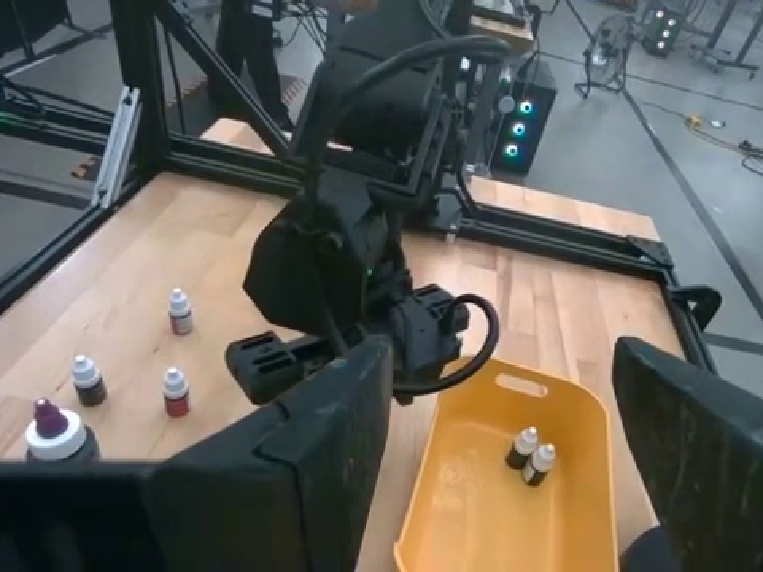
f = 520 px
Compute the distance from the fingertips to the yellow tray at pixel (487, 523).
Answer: ~35.5 cm
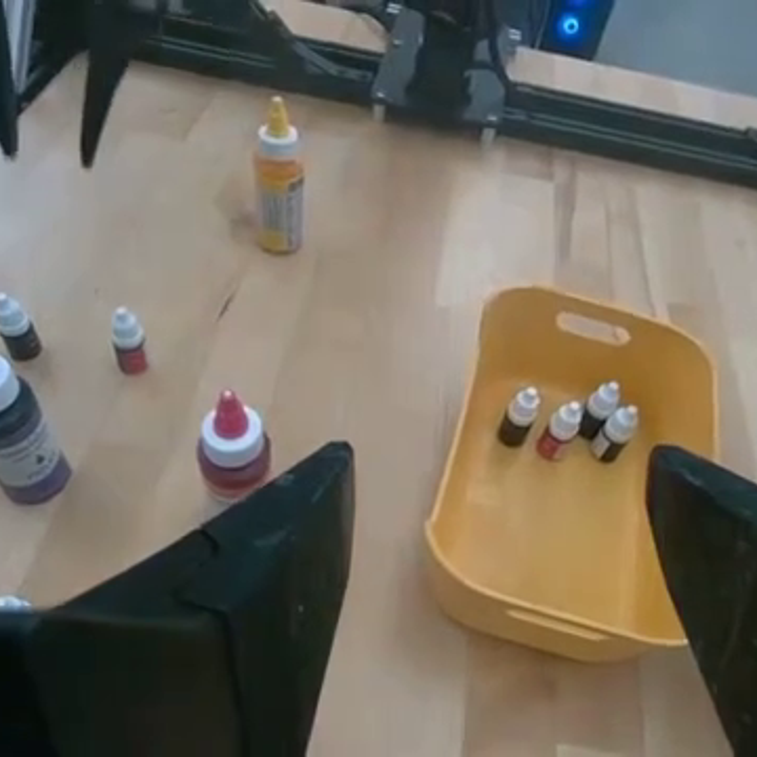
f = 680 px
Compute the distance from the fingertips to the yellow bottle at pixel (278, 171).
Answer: ~41.1 cm
